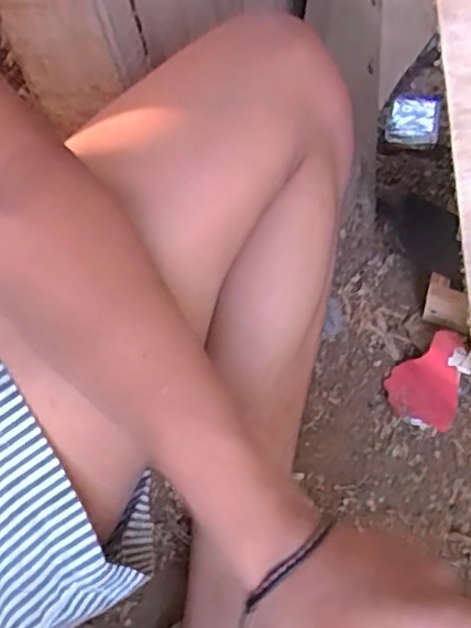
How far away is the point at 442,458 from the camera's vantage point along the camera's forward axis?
0.588 m

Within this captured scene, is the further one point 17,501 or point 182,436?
point 17,501

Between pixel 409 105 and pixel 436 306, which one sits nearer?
pixel 436 306

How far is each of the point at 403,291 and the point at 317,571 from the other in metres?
0.453

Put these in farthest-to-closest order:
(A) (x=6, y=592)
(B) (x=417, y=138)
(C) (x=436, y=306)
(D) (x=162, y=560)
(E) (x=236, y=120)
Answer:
(B) (x=417, y=138) → (C) (x=436, y=306) → (D) (x=162, y=560) → (E) (x=236, y=120) → (A) (x=6, y=592)

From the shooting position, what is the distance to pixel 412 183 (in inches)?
31.42

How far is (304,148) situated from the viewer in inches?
15.99

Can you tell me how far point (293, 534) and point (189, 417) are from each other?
67 mm

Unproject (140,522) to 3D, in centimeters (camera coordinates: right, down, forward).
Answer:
(-5.8, 12.9, 42.0)

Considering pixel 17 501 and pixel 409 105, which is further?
pixel 409 105

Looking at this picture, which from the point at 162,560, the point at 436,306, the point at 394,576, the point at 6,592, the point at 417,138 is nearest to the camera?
the point at 394,576

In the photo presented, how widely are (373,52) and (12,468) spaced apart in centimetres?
72.0

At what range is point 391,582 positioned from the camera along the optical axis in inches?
10.56

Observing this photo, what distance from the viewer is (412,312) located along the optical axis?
2.207 feet

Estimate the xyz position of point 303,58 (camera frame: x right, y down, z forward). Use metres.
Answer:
(0.042, -0.154, 0.409)

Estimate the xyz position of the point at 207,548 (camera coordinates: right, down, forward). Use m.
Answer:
(-0.017, 0.148, 0.425)

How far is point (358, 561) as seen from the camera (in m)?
0.276

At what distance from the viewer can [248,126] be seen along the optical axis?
39.4 centimetres

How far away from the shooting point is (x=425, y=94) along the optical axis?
35.89 inches

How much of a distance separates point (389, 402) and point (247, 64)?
350 mm

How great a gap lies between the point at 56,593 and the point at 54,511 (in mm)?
41

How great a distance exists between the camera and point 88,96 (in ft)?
1.898

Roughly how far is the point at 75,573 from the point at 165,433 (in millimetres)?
99
